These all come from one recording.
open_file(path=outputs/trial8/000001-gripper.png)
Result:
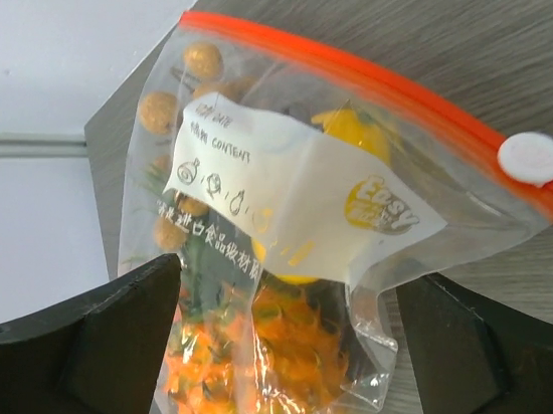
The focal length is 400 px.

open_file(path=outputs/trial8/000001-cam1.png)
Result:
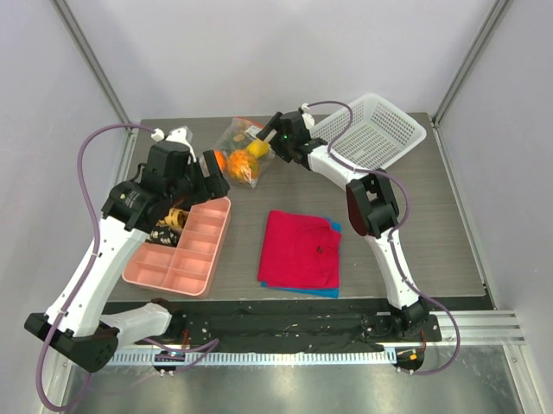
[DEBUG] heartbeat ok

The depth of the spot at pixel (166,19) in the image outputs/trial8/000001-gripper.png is 34.8 centimeters.
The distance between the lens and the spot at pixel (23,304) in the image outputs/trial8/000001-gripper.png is 56.1 centimeters.
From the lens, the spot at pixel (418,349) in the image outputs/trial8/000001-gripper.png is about 12.1 centimeters away.
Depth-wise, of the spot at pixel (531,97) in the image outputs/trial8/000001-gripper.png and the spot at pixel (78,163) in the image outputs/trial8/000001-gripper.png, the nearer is the spot at pixel (531,97) in the image outputs/trial8/000001-gripper.png.
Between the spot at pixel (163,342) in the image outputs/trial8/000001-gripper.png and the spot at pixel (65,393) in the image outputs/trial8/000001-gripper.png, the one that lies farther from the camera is the spot at pixel (163,342) in the image outputs/trial8/000001-gripper.png.
